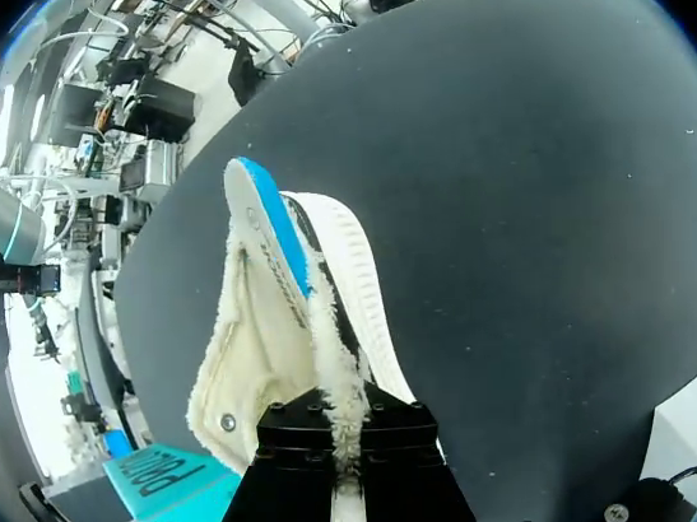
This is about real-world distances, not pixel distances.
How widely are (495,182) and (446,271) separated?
60 millimetres

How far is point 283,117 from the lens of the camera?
0.685ft

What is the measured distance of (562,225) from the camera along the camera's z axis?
0.115 meters

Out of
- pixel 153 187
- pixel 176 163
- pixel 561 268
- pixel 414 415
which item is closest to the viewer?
pixel 414 415

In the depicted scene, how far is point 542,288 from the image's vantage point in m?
0.120

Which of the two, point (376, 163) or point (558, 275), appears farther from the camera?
point (376, 163)

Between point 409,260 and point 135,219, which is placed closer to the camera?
point 409,260

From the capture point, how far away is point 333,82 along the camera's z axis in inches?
7.37

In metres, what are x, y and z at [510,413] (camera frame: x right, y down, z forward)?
(0.099, 0.089, 0.122)

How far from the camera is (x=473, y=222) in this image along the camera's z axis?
0.460ft

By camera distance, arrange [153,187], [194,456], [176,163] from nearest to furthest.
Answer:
1. [194,456]
2. [153,187]
3. [176,163]

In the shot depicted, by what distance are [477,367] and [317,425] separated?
108mm

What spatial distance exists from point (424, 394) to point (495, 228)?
4.24 inches

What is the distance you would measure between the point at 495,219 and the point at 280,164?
163mm

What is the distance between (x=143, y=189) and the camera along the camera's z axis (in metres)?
1.387

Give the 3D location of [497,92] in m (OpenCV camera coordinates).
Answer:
(0.096, -0.113, 0.131)

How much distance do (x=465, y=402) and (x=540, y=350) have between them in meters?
0.055

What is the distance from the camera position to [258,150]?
0.220 m

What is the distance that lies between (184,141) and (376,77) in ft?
7.094

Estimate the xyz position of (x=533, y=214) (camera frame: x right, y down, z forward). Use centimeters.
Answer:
(10.3, -2.8, 12.4)

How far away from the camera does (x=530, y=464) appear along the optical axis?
10.8 centimetres

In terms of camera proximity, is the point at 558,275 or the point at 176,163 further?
the point at 176,163

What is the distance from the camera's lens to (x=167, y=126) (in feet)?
5.000
